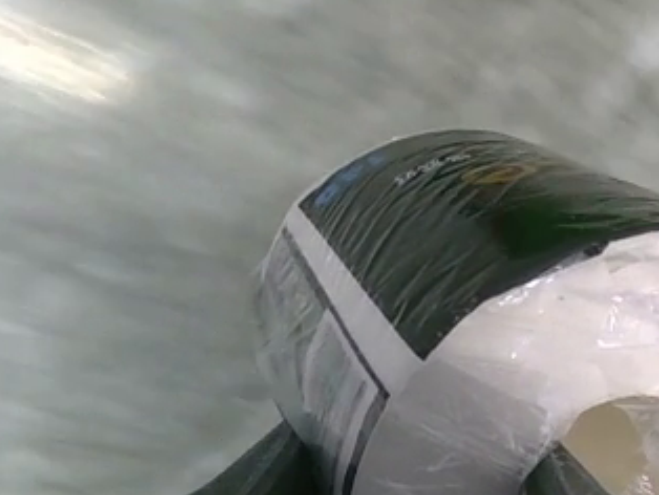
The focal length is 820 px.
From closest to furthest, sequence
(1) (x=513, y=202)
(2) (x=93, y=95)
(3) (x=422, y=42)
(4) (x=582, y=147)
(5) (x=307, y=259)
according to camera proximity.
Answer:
(1) (x=513, y=202) → (5) (x=307, y=259) → (2) (x=93, y=95) → (3) (x=422, y=42) → (4) (x=582, y=147)

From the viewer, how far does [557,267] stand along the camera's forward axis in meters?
0.108

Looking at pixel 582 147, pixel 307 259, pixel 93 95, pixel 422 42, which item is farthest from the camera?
pixel 582 147

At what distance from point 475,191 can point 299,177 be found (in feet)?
0.477

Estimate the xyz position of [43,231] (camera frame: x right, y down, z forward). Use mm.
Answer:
(-84, -4, 262)

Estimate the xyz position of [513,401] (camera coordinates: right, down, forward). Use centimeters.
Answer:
(2.6, 2.1, 11.2)

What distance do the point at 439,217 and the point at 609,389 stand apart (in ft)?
0.131

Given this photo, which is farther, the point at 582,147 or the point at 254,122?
the point at 582,147

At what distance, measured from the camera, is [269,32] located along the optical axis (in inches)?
10.70

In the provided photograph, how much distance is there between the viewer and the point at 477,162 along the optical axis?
154mm

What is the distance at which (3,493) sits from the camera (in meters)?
0.267

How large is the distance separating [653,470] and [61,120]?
20.0 centimetres

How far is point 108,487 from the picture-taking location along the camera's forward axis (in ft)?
0.901

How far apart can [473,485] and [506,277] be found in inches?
1.21

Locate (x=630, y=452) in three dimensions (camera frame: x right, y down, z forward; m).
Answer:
(0.049, 0.033, 0.126)

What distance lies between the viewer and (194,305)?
0.903 feet

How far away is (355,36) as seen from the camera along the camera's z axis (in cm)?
27.9

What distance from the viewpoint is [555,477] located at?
0.107 m

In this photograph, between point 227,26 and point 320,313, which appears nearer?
point 320,313

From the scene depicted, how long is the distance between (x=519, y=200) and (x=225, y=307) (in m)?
0.164

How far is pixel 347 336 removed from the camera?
5.06 inches

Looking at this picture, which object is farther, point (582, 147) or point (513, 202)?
point (582, 147)
